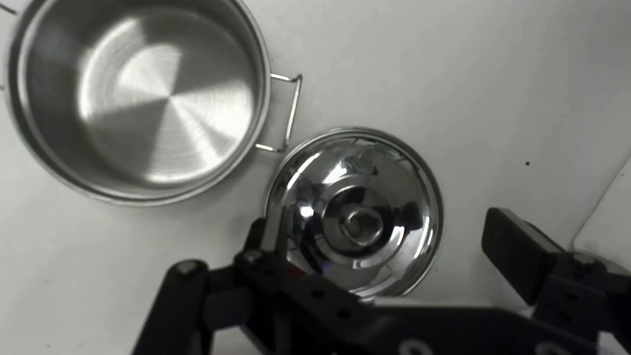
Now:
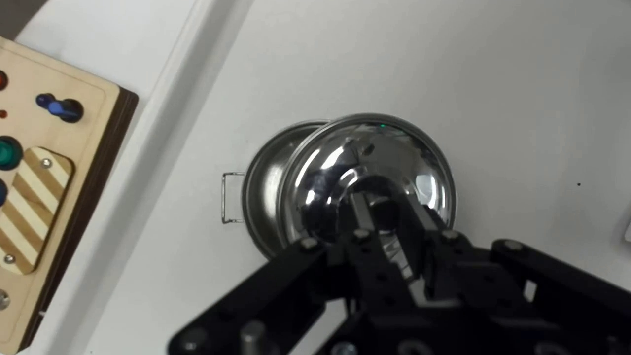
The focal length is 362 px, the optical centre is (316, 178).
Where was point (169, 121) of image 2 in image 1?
out of view
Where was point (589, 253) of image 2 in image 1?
hidden
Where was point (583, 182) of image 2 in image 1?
[531, 161]
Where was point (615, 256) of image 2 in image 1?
hidden
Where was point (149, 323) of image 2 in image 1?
out of view
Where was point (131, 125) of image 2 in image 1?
out of view
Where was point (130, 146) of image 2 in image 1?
out of view
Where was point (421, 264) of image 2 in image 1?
on the gripper
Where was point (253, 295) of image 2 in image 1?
on the gripper
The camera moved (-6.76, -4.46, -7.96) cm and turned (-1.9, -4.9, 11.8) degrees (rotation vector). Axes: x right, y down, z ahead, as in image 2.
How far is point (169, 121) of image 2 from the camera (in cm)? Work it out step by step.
In image 1: out of view, so can't triangulate
Depth: about 25.8 cm
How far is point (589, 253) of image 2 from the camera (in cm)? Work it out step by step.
In image 1: hidden, so can't triangulate
Depth: about 26.6 cm
